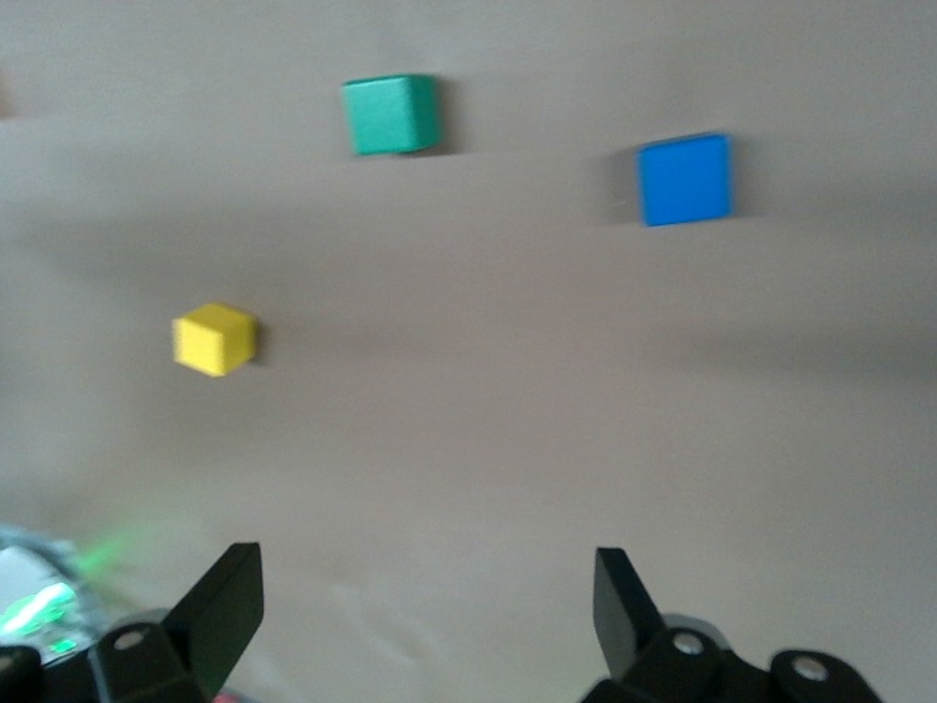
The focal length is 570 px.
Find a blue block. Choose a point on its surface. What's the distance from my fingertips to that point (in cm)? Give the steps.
Where the fingertips would meet: at (435, 560), depth ≈ 16.4 cm
Blue block: at (684, 175), depth ≈ 34.4 cm
Forward = object depth - fingertip depth = 34.4 - 16.4 = 18.0 cm
Right of the fingertips ≈ 14.0 cm
Down from the fingertips ≈ -16.9 cm
Total distance = √(forward² + right² + down²) = √(18.0² + 14.0² + (-16.9)²) = 28.4 cm
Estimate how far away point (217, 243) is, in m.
0.538
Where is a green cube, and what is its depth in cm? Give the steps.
Location: (391, 110)
Opposite edges: (349, 119), (436, 109)
Size in pixels = √((436 - 349)² + (119 - 109)²) = 88 px
Physical size ≈ 6.4 cm
Distance from the camera = focal length × physical size / size in pixels = 570 × 6.4 / 88 = 41.5 cm
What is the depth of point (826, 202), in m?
0.369
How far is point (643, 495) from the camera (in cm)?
50.1
